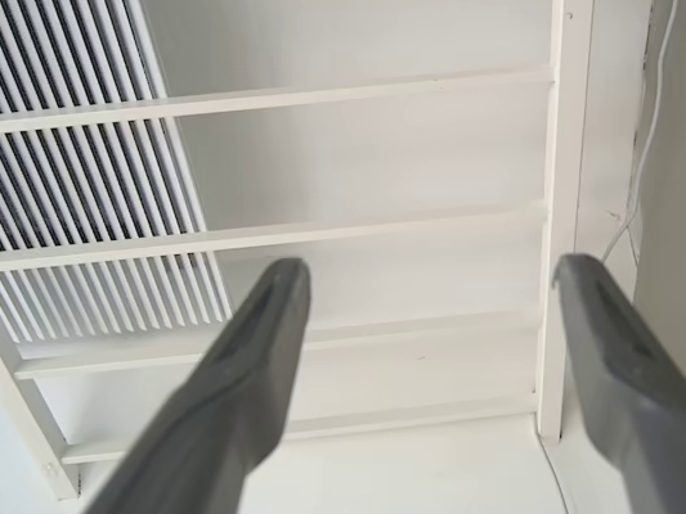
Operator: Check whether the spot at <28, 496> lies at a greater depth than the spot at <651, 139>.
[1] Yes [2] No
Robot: [1]
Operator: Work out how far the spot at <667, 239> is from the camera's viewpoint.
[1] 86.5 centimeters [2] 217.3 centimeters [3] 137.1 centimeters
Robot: [1]
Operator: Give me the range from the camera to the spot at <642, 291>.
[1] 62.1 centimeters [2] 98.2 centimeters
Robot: [2]
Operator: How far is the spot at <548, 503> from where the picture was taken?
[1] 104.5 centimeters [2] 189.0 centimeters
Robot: [1]
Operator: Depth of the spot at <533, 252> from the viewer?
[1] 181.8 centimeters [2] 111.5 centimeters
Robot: [2]
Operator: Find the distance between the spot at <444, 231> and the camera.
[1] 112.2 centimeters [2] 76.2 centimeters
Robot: [1]
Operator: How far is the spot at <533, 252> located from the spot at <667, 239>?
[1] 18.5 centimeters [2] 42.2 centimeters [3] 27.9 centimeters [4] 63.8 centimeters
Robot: [3]
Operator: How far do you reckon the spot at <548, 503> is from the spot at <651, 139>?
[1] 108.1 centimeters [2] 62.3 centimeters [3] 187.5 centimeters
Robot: [2]
